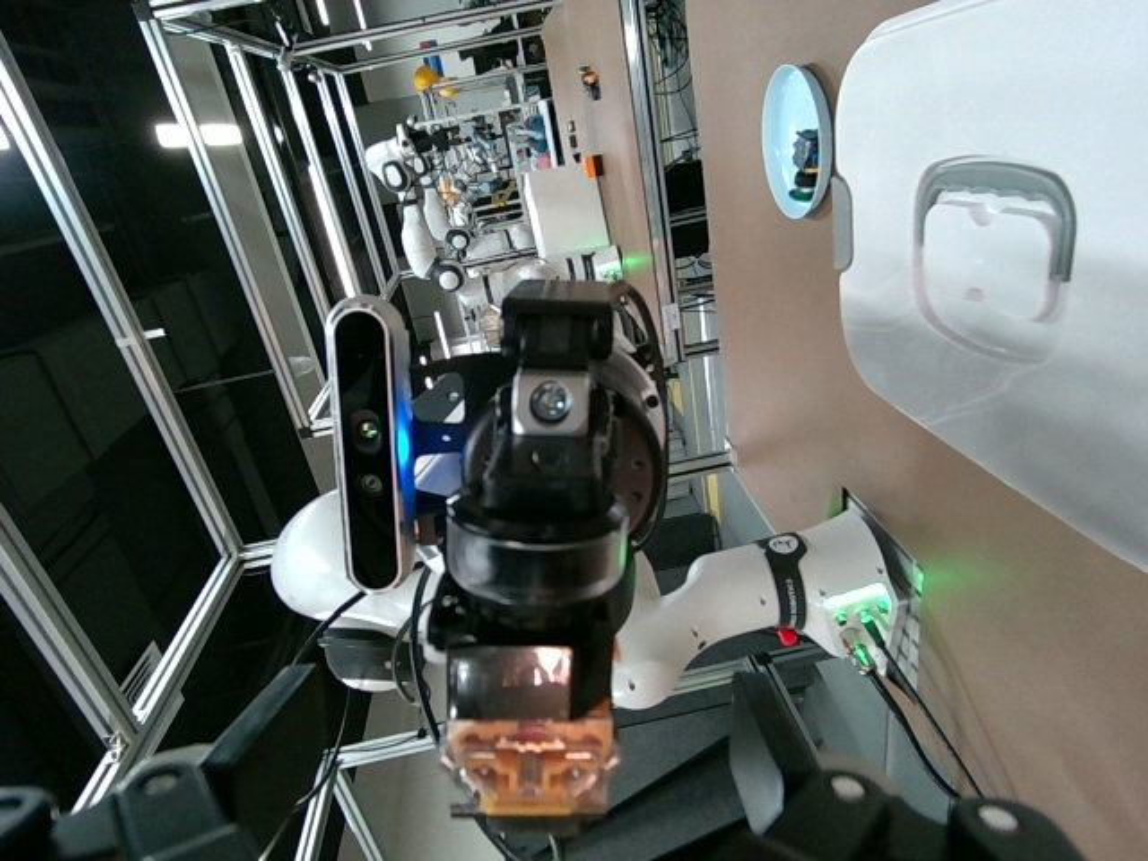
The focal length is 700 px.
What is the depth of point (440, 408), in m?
0.32
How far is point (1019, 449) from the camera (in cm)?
34.6
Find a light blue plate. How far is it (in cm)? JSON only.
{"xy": [795, 106], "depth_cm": 83.1}
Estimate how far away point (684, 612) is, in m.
0.85
